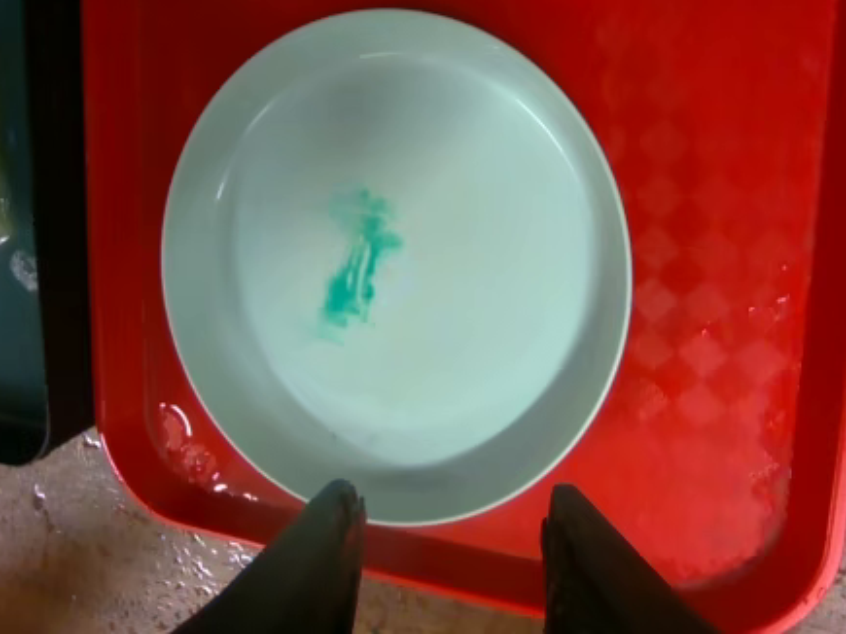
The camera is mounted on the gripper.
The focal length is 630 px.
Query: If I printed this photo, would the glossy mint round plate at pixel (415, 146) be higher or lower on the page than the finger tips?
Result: higher
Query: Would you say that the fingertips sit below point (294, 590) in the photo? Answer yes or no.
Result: no
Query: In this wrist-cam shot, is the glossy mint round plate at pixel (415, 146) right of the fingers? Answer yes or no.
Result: no
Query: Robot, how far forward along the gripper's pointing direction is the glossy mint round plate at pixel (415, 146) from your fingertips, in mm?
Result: roughly 166 mm
